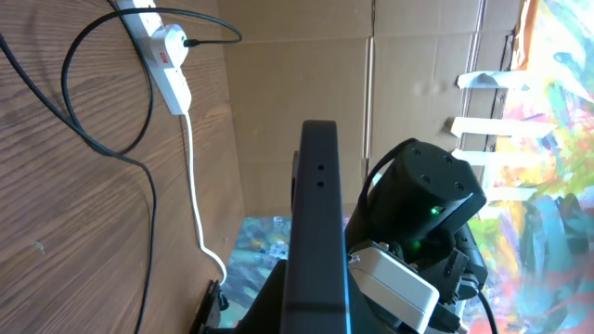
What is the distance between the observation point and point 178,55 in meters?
0.47

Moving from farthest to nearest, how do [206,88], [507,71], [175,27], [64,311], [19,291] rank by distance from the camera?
[507,71], [206,88], [175,27], [64,311], [19,291]

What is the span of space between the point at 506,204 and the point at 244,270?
1.01 metres

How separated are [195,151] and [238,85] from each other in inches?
14.45

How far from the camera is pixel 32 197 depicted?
0.27 meters

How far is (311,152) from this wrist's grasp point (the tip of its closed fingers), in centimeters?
4.0

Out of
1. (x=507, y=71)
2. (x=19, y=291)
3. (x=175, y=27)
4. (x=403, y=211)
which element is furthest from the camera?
(x=507, y=71)

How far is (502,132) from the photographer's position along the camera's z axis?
989mm

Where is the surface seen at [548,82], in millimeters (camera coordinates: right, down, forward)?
(781, -267, 932)

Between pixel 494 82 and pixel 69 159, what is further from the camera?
pixel 494 82

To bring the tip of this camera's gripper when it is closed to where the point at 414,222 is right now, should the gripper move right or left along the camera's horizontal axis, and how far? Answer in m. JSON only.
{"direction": "right", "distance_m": 0.085}

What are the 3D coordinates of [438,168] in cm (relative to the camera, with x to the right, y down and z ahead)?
(10.3, 0.1, 22.2)

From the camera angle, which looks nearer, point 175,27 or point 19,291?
point 19,291

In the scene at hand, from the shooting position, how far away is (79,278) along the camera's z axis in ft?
1.05

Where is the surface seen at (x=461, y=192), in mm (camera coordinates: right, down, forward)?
(114, 17, 210)

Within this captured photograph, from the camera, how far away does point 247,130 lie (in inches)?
39.04

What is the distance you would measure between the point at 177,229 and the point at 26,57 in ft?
1.17

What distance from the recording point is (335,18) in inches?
34.39

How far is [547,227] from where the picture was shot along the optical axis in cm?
112.7

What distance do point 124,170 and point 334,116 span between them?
2.277ft

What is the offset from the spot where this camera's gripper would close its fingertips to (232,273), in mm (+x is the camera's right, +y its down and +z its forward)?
(-258, 383, 1093)

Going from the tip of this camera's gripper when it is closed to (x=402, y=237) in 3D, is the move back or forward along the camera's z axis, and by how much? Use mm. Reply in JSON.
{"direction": "forward", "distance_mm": 137}

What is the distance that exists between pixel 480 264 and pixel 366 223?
11.0cm

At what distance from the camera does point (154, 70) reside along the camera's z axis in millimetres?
481

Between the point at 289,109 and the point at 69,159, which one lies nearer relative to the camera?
the point at 69,159

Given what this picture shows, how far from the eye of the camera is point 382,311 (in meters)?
0.14

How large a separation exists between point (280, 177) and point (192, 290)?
0.52 m
